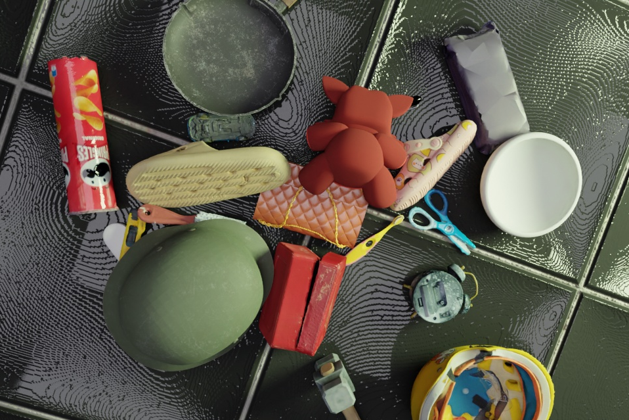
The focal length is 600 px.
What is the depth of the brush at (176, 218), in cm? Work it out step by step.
Edge pixels: (137, 212), (244, 222)
Physical size parallel to the image plane ~ 17.3 cm
Size in the image = sqrt((244 - 137)**2 + (222 - 212)**2) = 107 px
Distance from the camera = focal length * physical size / size in the image = 600 * 17.3 / 107 = 97.0 cm
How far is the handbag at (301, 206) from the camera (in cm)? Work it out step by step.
Edge pixels: (260, 193), (362, 223)
Physical size parallel to the image plane ~ 17.5 cm
Size in the image = sqrt((362 - 260)**2 + (223 - 193)**2) = 106 px
Distance from the camera = focal length * physical size / size in the image = 600 * 17.5 / 106 = 99.1 cm
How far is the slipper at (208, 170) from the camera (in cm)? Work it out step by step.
Edge pixels: (127, 186), (285, 157)
Physical size parallel to the image plane ~ 25.0 cm
Size in the image = sqrt((285 - 127)**2 + (186 - 157)**2) = 161 px
Distance from the camera = focal length * physical size / size in the image = 600 * 25.0 / 161 = 93.2 cm
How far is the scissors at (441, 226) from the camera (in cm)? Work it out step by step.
Edge pixels: (409, 210), (475, 246)
Physical size parallel to the image plane ~ 13.1 cm
Size in the image = sqrt((475 - 409)**2 + (246 - 210)**2) = 75 px
Distance from the camera = focal length * physical size / size in the image = 600 * 13.1 / 75 = 104.8 cm
